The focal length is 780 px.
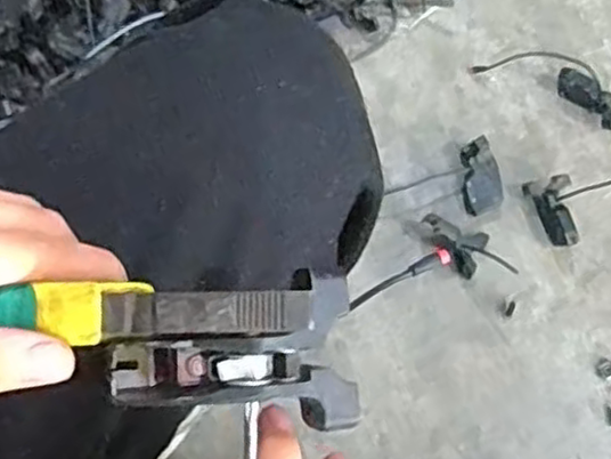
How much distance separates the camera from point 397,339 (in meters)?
0.796

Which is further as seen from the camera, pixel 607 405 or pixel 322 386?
pixel 607 405

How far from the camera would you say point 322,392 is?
0.240 meters

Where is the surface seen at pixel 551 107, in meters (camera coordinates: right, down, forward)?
(0.279, -0.138, 0.860)

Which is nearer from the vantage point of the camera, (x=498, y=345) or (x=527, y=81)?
(x=498, y=345)

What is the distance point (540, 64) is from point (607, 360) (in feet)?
1.119

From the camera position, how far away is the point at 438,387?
0.784 metres

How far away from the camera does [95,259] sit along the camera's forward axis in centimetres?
26.1

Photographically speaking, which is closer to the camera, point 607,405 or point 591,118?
point 607,405

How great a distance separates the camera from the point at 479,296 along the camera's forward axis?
804mm

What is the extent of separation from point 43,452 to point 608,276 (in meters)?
0.624

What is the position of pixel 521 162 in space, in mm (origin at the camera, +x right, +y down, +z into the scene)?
(242, -74, 851)

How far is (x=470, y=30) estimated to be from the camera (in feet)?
2.951

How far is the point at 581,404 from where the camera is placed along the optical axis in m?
0.770

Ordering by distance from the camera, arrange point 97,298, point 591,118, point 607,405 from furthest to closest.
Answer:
point 591,118 → point 607,405 → point 97,298

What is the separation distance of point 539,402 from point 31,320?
64.1 cm

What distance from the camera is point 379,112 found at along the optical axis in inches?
34.19

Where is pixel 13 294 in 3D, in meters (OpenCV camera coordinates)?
(-0.088, 0.019, 0.241)

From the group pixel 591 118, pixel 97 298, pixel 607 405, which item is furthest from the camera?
pixel 591 118

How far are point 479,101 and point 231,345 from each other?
703 millimetres

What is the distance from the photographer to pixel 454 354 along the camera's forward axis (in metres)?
0.792

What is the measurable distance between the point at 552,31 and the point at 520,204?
223 mm

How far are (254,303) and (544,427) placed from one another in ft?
2.032
